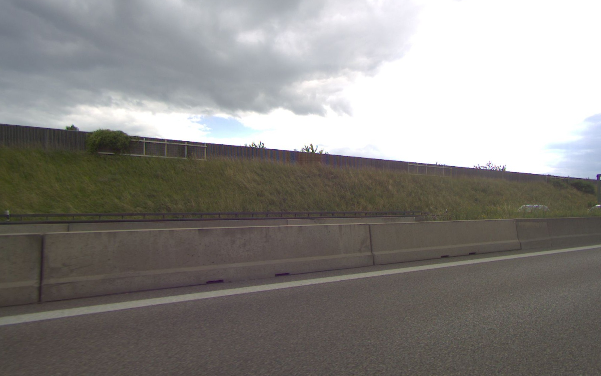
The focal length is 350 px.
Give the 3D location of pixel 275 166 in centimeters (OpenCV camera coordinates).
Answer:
(-292, -240, 4039)

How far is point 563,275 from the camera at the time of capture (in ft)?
22.8

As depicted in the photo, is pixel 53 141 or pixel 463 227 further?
pixel 53 141

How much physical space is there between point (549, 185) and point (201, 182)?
72794mm

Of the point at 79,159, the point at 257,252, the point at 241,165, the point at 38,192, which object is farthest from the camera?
the point at 241,165

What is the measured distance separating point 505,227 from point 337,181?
3203 cm

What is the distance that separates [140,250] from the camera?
5.38 metres

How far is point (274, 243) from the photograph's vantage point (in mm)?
6578

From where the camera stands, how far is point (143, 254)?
536 cm

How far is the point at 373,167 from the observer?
167 feet

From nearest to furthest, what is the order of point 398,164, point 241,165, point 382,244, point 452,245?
point 382,244
point 452,245
point 241,165
point 398,164

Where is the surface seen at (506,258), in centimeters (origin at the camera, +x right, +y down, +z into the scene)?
(502, 166, 855)

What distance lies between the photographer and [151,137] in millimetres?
35270

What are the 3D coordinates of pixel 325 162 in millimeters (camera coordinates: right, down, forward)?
(3355, -3214, 46404)

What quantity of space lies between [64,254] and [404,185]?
45939 mm

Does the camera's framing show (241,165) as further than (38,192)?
Yes

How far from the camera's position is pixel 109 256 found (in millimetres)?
5114

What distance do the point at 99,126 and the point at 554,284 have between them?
36.2 m

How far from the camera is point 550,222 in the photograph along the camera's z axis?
12.2 meters

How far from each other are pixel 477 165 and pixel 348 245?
77.2m

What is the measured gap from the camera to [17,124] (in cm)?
2966

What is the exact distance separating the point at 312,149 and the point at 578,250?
36.6 m

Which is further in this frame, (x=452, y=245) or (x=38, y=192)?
(x=38, y=192)
